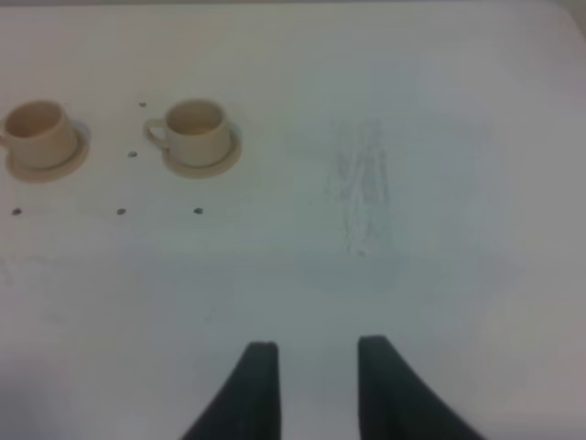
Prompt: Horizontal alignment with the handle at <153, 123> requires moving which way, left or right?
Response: The answer is left.

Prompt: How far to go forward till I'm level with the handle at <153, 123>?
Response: Around 40.9 centimeters to go.

